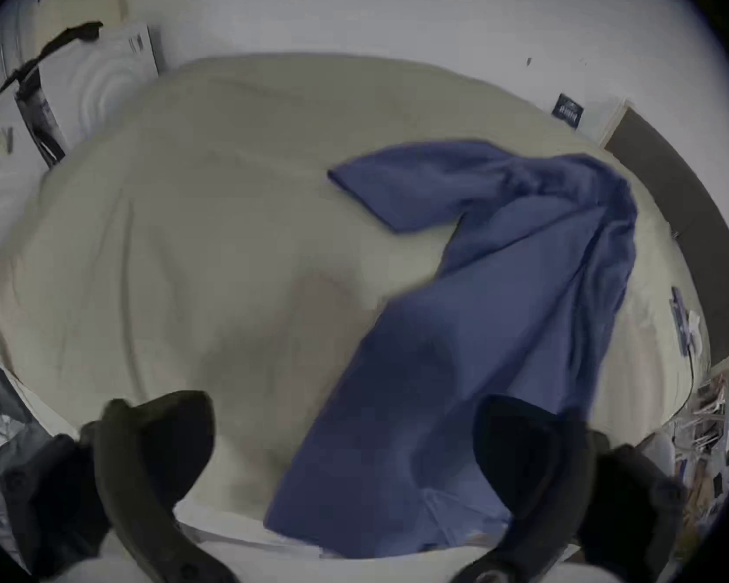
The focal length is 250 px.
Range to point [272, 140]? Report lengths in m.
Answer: 0.227
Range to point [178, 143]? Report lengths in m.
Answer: 0.212
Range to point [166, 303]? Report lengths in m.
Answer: 0.145
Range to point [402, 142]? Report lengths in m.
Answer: 0.255
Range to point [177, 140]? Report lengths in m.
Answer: 0.214
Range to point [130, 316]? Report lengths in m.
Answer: 0.134
